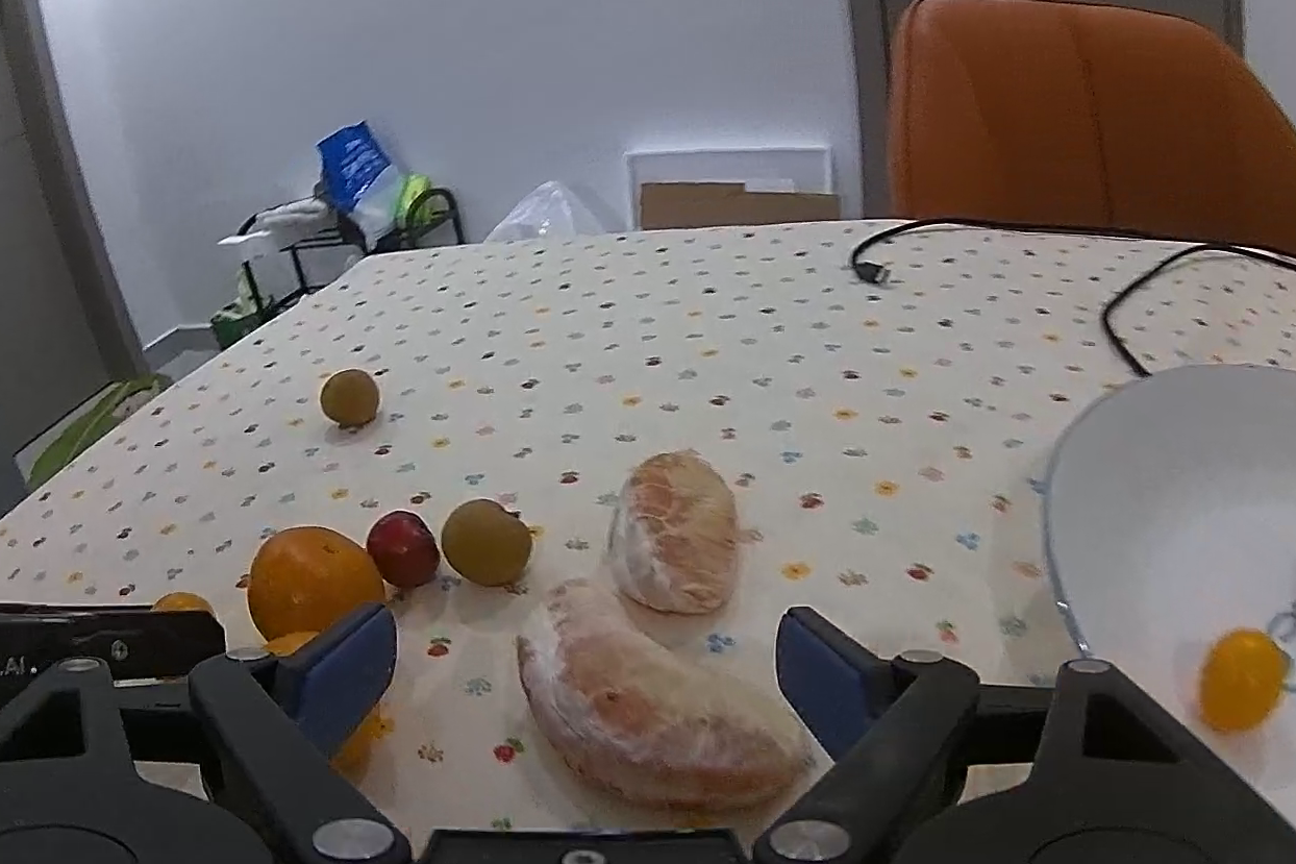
the yellow fruit at (x=483, y=539) broader than 70 millimetres
[A] No [B] Yes
Answer:
A
Tell me how far into the scene the yellow fruit at (x=483, y=539) sits, measured from the camera.
[A] 1027 millimetres [B] 235 millimetres [C] 492 millimetres [D] 113 millimetres
Answer:
B
What's the distance from my viewpoint to the glossy red fruit at (x=402, y=548)?
[A] 150 millimetres [B] 239 millimetres
Answer:
B
